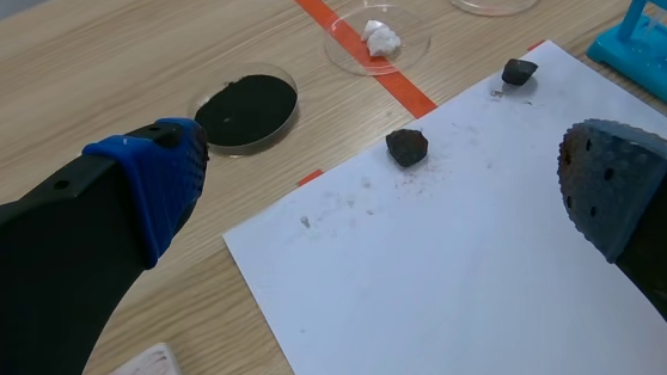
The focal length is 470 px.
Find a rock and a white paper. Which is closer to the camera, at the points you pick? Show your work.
Rock: pixel (407, 145), depth ≈ 32.2 cm
White paper: pixel (436, 290), depth ≈ 27.2 cm
Comparison: 27.2 < 32.2
Answer: white paper
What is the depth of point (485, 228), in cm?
29.3
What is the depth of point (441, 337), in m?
0.26
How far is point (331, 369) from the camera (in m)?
0.25
